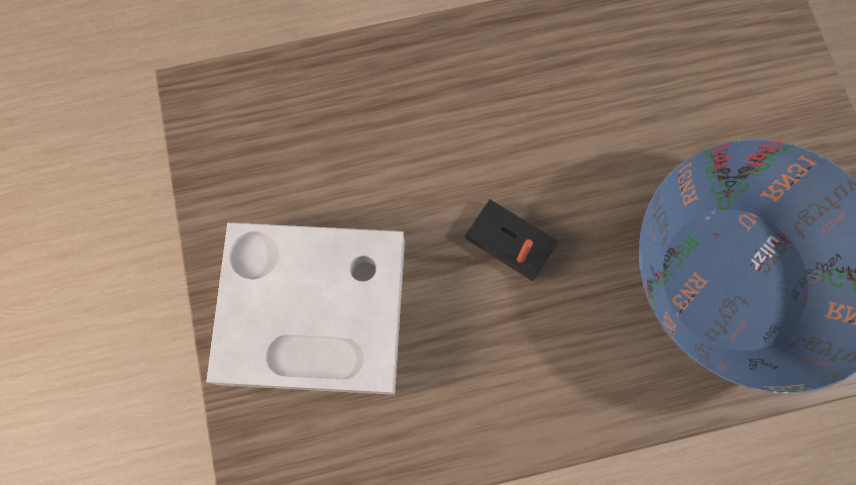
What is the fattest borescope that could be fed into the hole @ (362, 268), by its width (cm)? 2.6
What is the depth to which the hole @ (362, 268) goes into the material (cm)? 2.8
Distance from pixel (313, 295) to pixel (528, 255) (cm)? 21.7
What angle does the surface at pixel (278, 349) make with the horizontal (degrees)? 0
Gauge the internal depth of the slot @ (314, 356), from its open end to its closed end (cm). 0.5
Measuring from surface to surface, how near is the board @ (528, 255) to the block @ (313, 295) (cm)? 6.2
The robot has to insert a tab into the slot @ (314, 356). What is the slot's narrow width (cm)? 3.9
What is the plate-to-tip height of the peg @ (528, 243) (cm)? 6.1
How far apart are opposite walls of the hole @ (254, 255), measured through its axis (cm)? 4.8
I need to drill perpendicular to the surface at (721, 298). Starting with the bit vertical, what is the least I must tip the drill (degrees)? 0
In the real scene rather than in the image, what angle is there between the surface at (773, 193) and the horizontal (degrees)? 55
